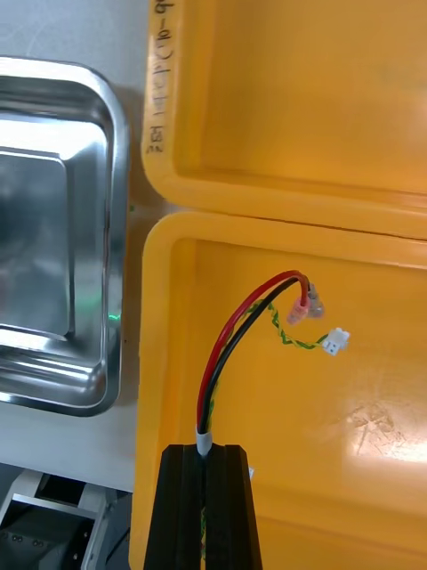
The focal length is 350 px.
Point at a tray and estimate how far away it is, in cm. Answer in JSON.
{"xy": [53, 222], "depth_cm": 27.0}
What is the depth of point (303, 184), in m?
0.22
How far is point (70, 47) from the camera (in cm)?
23.2
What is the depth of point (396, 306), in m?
0.25
